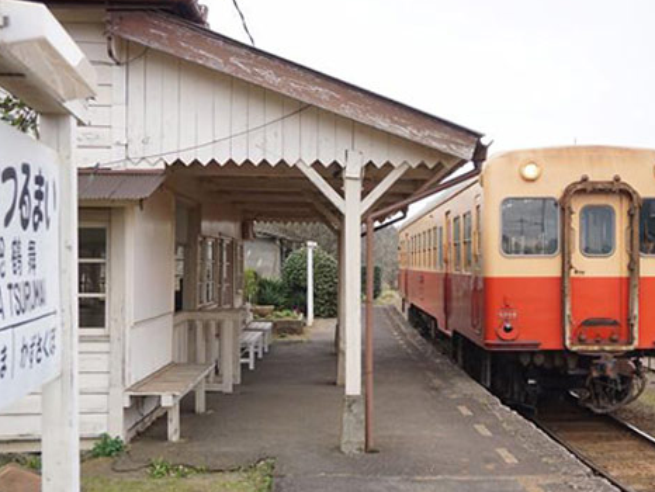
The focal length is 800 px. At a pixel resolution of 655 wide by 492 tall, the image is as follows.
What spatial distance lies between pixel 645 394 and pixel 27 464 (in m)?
9.23

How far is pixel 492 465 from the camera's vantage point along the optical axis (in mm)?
6359

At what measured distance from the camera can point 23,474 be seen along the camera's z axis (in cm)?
460

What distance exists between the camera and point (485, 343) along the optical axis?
29.0 ft

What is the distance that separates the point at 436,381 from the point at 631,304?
10.3ft

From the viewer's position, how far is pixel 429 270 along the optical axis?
50.0ft

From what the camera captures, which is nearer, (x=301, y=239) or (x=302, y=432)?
(x=302, y=432)

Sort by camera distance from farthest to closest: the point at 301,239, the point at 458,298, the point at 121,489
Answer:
the point at 301,239 > the point at 458,298 > the point at 121,489

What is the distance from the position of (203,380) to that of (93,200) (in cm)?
267

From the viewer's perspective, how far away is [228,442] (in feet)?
23.5

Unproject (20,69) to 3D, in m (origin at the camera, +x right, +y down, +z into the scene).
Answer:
(-1.05, -0.61, 2.75)

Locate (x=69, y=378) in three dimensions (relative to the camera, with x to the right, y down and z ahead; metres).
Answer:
(-1.07, 0.55, 3.30)

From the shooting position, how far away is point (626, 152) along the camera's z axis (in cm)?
880

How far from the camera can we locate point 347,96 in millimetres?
6525

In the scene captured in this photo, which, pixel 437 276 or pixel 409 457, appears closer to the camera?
pixel 409 457

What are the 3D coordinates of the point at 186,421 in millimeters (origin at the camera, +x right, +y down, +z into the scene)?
(-1457, 1805, 8150)

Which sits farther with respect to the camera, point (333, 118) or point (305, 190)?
point (305, 190)

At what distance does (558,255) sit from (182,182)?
429 centimetres

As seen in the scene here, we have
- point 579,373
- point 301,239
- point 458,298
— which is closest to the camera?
point 579,373

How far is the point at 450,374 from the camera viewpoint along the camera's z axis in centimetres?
1152

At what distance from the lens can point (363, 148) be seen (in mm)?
6824

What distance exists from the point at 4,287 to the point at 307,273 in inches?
933

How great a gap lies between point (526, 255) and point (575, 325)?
93 cm
